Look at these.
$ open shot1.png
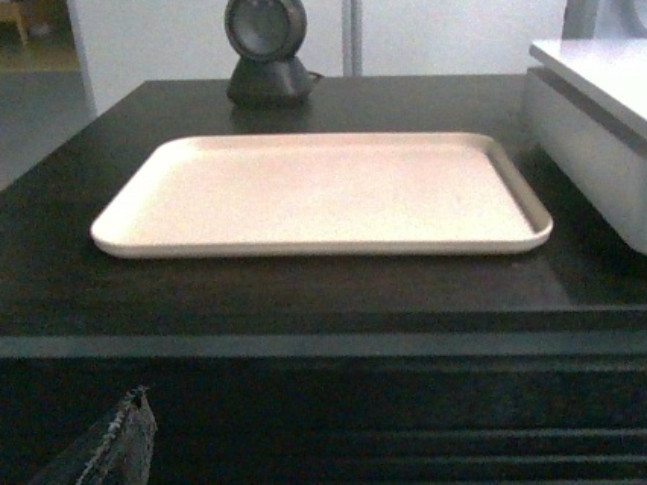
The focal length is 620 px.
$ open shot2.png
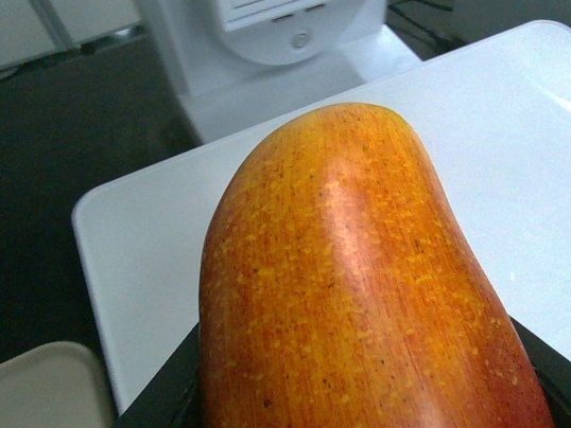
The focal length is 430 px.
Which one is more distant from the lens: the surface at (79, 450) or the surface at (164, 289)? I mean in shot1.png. That would be the surface at (164, 289).
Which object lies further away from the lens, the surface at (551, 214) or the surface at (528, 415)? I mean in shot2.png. The surface at (551, 214) sits farther back.
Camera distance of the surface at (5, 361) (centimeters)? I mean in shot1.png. Depth: 36.2 centimetres.
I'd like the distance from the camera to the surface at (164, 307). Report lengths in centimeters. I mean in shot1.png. I'd estimate 34.3 centimetres.
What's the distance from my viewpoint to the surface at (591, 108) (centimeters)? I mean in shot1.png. The surface at (591, 108) sits about 40.9 centimetres away.
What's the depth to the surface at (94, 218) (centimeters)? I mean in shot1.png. I'd say 46.3 centimetres.
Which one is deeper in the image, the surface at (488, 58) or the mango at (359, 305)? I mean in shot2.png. The surface at (488, 58).
